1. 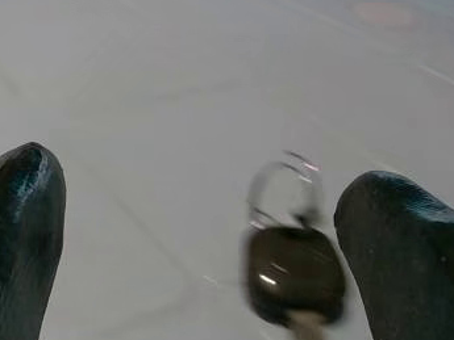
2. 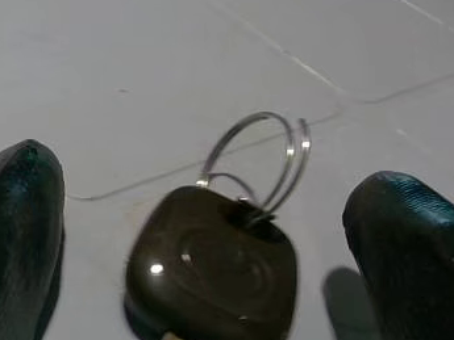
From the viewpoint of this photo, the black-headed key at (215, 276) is 11 cm away.
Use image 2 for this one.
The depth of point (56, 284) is 11 cm.
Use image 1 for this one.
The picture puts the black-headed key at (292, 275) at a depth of 19 cm.
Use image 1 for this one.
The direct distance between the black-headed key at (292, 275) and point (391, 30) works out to 29 cm.
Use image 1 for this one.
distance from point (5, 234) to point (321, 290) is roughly 14 cm
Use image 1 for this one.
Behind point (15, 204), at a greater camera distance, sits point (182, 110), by 21 cm.
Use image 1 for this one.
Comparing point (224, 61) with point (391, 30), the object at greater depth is point (391, 30).
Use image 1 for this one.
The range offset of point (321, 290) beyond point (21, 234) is 12 cm.
